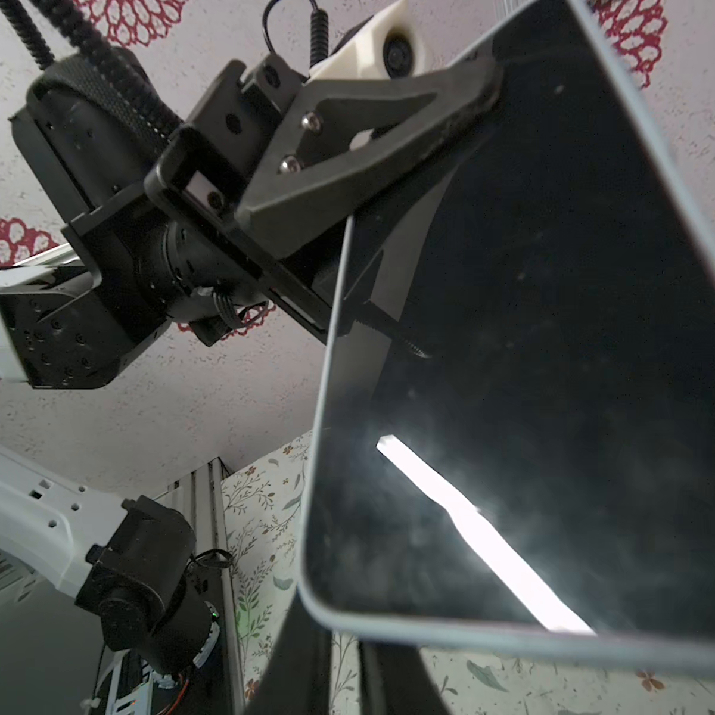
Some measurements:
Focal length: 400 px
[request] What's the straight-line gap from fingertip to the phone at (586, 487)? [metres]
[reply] 0.064 metres
